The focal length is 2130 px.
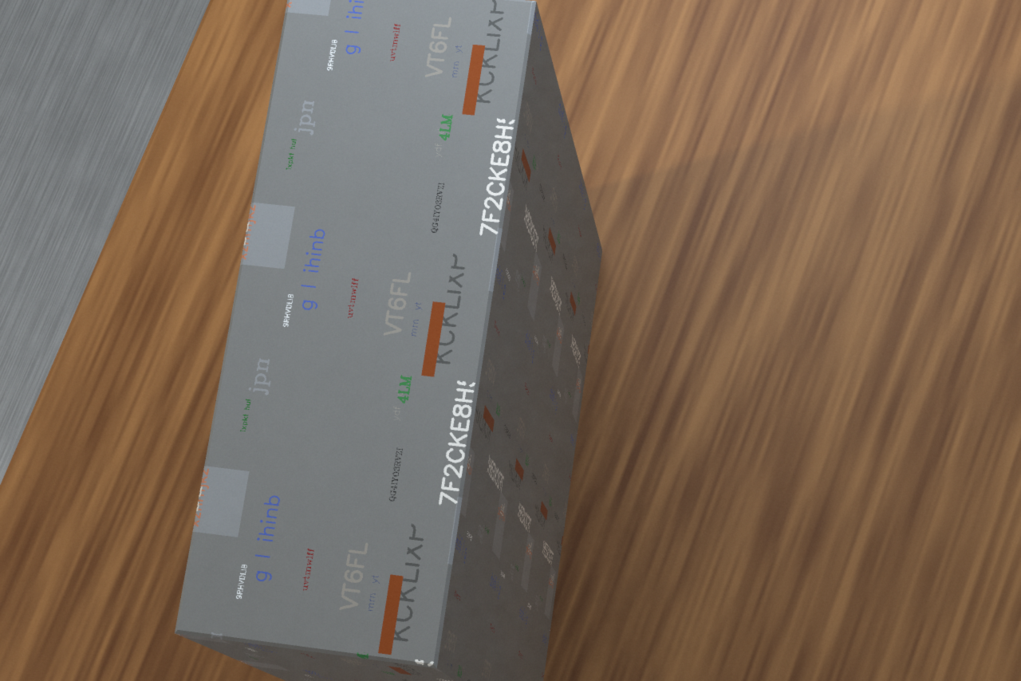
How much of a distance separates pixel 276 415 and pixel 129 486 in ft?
0.773

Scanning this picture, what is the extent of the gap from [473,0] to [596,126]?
217mm

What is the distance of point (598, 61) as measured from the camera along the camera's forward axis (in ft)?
2.423

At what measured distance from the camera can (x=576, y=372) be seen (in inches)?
26.95

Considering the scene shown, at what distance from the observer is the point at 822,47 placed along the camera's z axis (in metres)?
0.730

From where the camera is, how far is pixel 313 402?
499 mm

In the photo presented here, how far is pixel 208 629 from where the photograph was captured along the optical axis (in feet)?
1.603

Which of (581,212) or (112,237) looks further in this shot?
(112,237)

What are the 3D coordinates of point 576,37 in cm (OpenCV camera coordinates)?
(2.3, -10.5, 74.2)

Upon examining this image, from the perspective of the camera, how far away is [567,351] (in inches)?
25.81

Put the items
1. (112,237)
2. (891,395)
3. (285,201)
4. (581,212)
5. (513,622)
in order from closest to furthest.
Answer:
1. (285,201)
2. (513,622)
3. (581,212)
4. (891,395)
5. (112,237)

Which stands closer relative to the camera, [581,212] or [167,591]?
[581,212]

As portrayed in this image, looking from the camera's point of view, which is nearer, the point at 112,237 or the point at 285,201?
the point at 285,201

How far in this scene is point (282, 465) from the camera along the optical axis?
1.628 ft

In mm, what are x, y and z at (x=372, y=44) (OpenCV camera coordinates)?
(-34, -72, 520)

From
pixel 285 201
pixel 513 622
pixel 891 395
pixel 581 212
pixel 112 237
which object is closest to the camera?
pixel 285 201

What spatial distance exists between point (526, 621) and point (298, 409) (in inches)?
6.16

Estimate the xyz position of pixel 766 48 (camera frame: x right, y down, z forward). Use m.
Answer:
(0.088, -0.101, 0.733)

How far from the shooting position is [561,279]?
62.2cm

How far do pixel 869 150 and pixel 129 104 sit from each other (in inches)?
31.32

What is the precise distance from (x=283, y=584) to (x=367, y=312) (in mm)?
67

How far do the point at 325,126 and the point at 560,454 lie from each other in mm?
184

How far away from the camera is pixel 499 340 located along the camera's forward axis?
0.520 metres
